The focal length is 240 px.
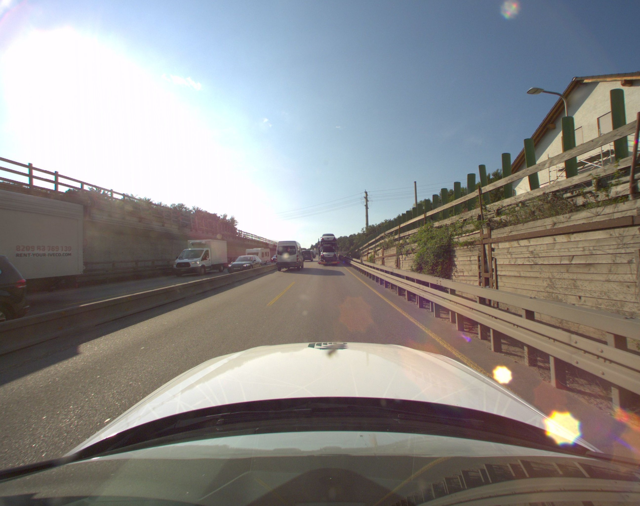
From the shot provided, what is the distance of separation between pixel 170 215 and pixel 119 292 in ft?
50.3

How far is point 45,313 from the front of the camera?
434 centimetres

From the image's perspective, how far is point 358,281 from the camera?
522 inches

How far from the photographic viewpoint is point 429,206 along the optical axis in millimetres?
9609

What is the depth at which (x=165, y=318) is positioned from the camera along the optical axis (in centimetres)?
587

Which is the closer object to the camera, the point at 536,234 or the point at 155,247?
the point at 536,234

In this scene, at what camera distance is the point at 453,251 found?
274 inches

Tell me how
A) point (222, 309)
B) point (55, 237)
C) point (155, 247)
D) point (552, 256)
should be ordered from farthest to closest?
point (155, 247)
point (55, 237)
point (222, 309)
point (552, 256)

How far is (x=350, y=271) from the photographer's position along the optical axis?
19.6m

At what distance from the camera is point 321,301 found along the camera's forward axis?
7.75m

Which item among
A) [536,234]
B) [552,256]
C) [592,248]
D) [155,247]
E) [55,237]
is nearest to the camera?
[592,248]

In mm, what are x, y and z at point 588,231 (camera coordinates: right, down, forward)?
(3731, -286, 3385)

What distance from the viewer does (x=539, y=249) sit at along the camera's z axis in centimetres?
419

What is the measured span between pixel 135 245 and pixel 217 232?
13326 mm

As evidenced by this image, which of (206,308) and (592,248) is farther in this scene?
(206,308)

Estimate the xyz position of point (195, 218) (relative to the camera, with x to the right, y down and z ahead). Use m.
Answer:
(-15.11, -3.88, 28.02)

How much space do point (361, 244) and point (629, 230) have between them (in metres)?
24.6

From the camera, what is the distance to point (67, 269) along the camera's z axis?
8.32m

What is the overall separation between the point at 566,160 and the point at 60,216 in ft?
45.5

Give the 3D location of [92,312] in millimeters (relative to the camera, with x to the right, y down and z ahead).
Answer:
(-5060, 1316, 5216)

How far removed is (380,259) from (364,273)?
1.93 metres

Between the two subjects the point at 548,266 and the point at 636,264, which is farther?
the point at 548,266

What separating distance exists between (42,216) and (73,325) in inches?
211
